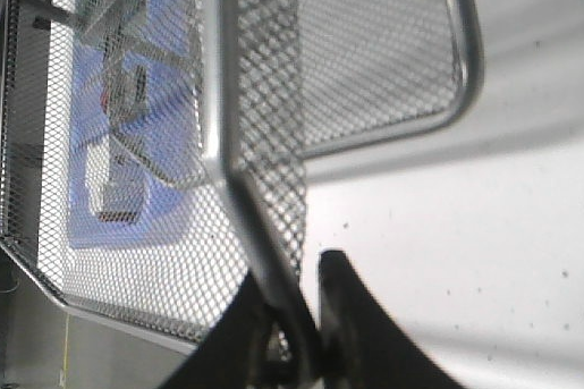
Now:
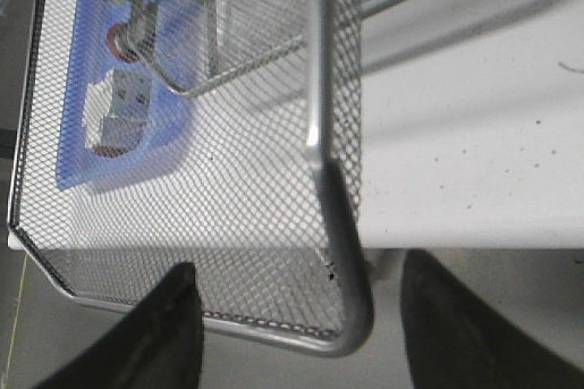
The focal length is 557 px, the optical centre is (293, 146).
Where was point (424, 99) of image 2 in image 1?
[433, 219]
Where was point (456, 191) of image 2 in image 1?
[475, 336]
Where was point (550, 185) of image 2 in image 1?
[583, 354]
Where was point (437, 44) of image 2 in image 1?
[442, 157]
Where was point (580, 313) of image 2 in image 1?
out of view
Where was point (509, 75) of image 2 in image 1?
[527, 210]
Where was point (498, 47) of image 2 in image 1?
[512, 173]
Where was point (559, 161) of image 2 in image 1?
out of view
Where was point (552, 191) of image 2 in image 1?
out of view
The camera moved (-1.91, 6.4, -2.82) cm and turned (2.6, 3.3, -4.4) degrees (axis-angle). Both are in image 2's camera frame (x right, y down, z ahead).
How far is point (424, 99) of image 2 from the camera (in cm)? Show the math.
In image 1: (433, 219)
Lens distortion: small
Without the rotation = (433, 219) rotated by (-2.6, -3.3, 4.4) degrees = (393, 253)
Parallax in y = 253 − 99 = 154 px
Pixels from centre = 253 − 146 = 107 px
Depth = (focal length × move down − pixels from centre × move ahead) / parallax = (557 × 6.4 − 107 × (-2.82)) / 154 = (3564.8 − (-301.74)) / 154 = 3866.54 / 154 = 25.1 cm
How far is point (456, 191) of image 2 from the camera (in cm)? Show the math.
In image 1: (475, 336)
Lens distortion: small
Without the rotation = (475, 336) rotated by (-2.6, -3.3, 4.4) degrees = (427, 374)
Parallax in y = 374 − 191 = 183 px
Pixels from centre = 374 − 146 = 228 px
Depth = (focal length × move down − pixels from centre × move ahead) / parallax = (557 × 6.4 − 228 × (-2.82)) / 183 = (3564.8 − (-642.96)) / 183 = 4207.76 / 183 = 23.0 cm
